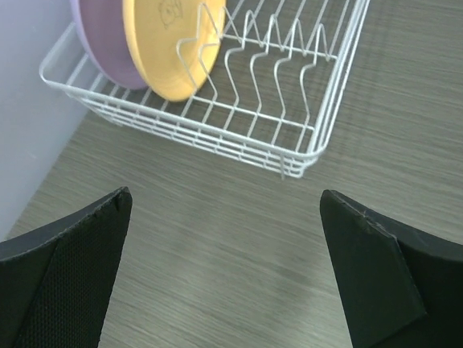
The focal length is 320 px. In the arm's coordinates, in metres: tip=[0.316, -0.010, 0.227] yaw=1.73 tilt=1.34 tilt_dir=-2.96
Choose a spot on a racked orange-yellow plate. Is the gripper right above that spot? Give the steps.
Racked orange-yellow plate: pixel (170, 29)
Where the gripper would land: (252, 263)
Error right in the picture ≈ -0.081 m
Error up in the picture ≈ 0.241 m
Picture right, in the arm's axes = (cos(yaw), sin(yaw)) = (cos(1.73), sin(1.73)) = (-0.159, 0.987)
Picture up, in the arm's axes = (-sin(yaw), cos(yaw)) = (-0.987, -0.159)
Move = error right * picture right + error up * picture up = -0.081 * (-0.159, 0.987) + 0.241 * (-0.987, -0.159) = (-0.225, -0.118) m
Goal = tip + move = (0.316, -0.010) + (-0.225, -0.118) = (0.091, -0.128) m
Distance to move = sqrt((-0.225)^2 + (-0.118)^2) = 0.254 m
Lined up (within 0.02 m)? 0.254 >= 0.02, so no
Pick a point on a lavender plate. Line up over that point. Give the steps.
Lavender plate: pixel (99, 29)
Where the gripper would land: (252, 263)
Error right in the picture ≈ -0.147 m
Error up in the picture ≈ 0.217 m
Picture right, in the arm's axes = (cos(yaw), sin(yaw)) = (cos(1.73), sin(1.73)) = (-0.159, 0.987)
Picture up, in the arm's axes = (-sin(yaw), cos(yaw)) = (-0.987, -0.159)
Move = error right * picture right + error up * picture up = -0.147 * (-0.159, 0.987) + 0.217 * (-0.987, -0.159) = (-0.191, -0.180) m
Goal = tip + move = (0.316, -0.010) + (-0.191, -0.180) = (0.125, -0.190) m
Distance to move = sqrt((-0.191)^2 + (-0.180)^2) = 0.262 m
Lined up to begin with (within 0.02 m)? 0.262 >= 0.02, so no
